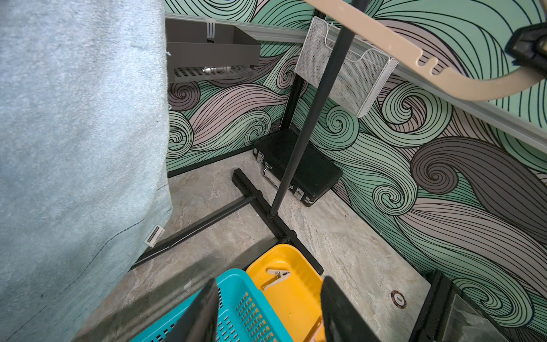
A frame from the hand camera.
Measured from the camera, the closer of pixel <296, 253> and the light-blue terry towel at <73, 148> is the light-blue terry towel at <73, 148>.
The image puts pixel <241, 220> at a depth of 563 mm.
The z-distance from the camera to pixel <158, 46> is 181 mm.
